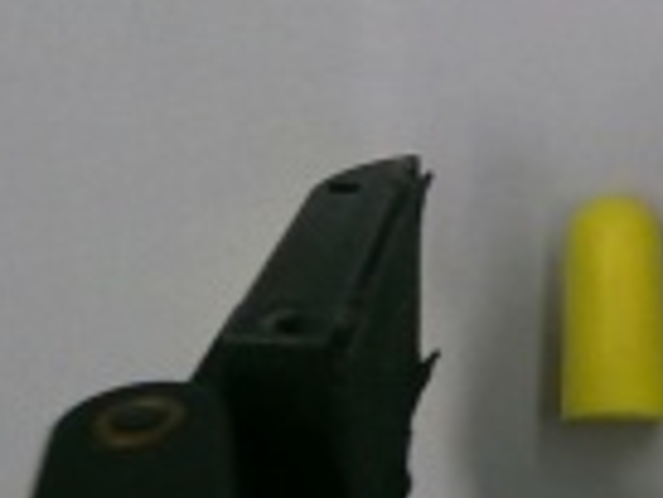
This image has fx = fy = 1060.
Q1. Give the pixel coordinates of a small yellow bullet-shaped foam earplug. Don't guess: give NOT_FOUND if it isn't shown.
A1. (x=617, y=307)

